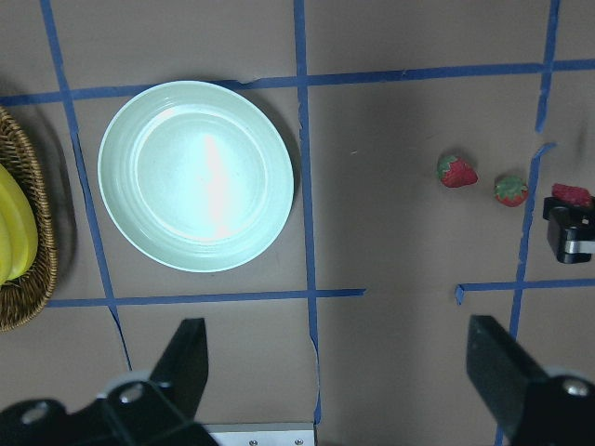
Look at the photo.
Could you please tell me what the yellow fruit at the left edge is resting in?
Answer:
In a woven brown basket
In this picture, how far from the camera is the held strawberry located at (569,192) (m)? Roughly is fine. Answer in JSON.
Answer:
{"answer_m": 0.38}
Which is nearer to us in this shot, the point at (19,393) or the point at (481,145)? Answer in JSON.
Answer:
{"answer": "point at (481,145)"}
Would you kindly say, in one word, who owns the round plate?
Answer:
Unknown
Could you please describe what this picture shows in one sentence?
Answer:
A pale round plate, a basket with yellow fruit and some strawberries are on a grey surface marked with blue tape lines, with dark gripper parts at the edges.
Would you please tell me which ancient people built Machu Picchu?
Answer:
The Inca built Machu Picchu.
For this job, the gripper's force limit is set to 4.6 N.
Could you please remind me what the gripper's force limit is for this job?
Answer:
4.6 N
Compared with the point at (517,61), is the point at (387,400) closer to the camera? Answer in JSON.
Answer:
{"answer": false}
